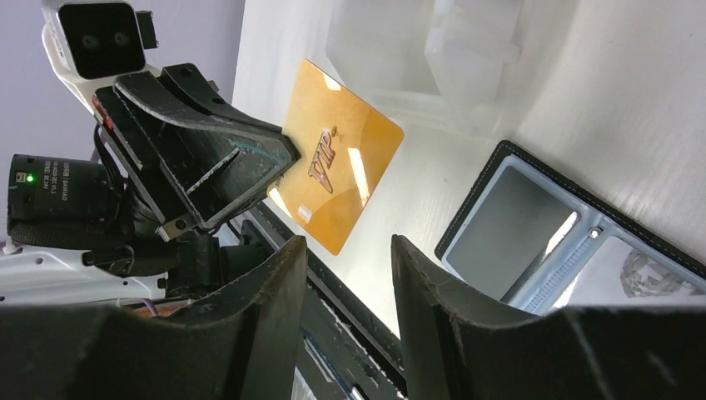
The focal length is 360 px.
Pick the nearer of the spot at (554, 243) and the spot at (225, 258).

spot at (554, 243)

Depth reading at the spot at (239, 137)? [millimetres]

183

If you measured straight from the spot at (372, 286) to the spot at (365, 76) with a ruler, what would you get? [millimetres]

198

